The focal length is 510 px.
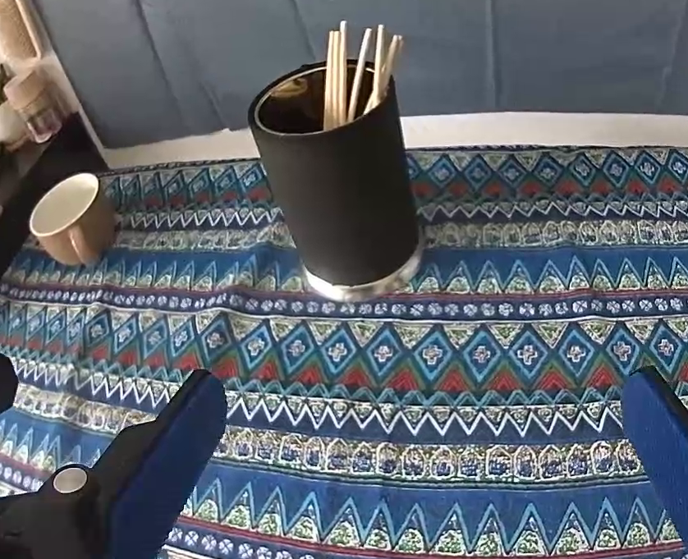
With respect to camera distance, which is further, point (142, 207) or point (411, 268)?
point (142, 207)

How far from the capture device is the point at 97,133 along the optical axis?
682mm

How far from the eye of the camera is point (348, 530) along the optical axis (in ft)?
0.993

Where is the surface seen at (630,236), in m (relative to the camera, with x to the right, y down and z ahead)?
(0.253, -0.035, 0.394)

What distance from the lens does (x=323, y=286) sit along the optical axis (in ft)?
1.416

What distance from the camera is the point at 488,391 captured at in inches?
13.54

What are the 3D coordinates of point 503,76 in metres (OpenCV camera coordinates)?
(0.167, -0.216, 0.487)

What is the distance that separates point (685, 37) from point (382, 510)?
52.2 cm

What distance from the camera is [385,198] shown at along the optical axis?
0.360m

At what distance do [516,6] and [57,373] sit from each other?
57.8cm

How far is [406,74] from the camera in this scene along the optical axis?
512mm

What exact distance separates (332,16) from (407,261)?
0.271 meters

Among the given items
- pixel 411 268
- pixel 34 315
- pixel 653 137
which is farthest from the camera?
pixel 34 315

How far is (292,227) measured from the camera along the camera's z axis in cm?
39.1

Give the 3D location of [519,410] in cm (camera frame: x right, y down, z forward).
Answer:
(11.8, 9.3, 32.7)

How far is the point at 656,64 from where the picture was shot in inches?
16.68

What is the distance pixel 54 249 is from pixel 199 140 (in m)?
0.252

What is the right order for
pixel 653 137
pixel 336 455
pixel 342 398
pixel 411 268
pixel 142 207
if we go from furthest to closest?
1. pixel 142 207
2. pixel 653 137
3. pixel 411 268
4. pixel 342 398
5. pixel 336 455

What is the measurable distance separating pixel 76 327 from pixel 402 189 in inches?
14.10

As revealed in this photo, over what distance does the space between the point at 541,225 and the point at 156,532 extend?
413mm

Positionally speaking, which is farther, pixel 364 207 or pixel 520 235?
pixel 520 235

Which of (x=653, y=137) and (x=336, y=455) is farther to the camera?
(x=653, y=137)

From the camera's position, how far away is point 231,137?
627 millimetres
